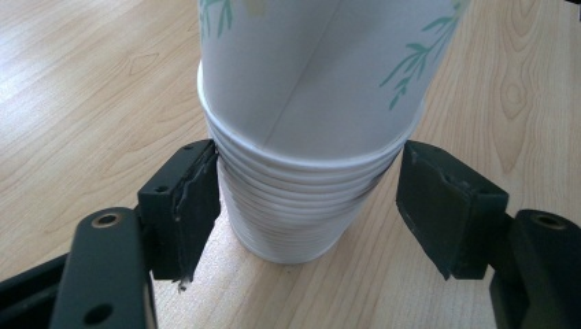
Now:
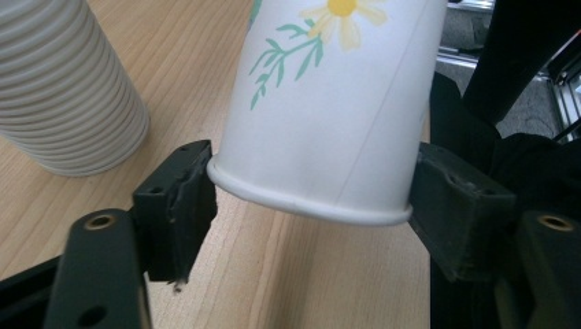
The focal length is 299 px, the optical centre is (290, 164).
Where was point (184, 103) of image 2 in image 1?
[381, 191]
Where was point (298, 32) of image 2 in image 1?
out of view
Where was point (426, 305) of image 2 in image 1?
out of view
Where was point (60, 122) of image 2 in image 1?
[319, 231]
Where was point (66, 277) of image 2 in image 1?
on the gripper
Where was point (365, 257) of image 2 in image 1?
out of view
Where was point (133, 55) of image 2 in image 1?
hidden
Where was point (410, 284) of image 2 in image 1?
out of view
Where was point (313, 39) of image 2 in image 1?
out of view
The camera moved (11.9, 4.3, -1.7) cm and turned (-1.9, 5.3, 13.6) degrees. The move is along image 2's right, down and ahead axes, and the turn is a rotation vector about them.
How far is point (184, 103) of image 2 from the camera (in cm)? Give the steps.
Same point in image 1: (381, 191)
Lens distortion: small
Corrected for the turn = (381, 191) rotated by (1.9, -5.3, -13.6) degrees = (354, 162)
Disparity in x = 354 − 184 = 170 px
Pixels from centre = 354 − 290 = 64 px
Depth = (focal length × move right − pixels from centre × move ahead) ÷ disparity = (299 × 11.9 − 64 × (-1.7)) ÷ 170 = (3558.1 − (-108.8)) ÷ 170 = 3666.9 ÷ 170 = 21.6 cm
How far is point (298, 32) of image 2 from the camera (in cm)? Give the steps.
Same point in image 1: out of view, so can't triangulate
Estimated depth ≈ 7.2 cm
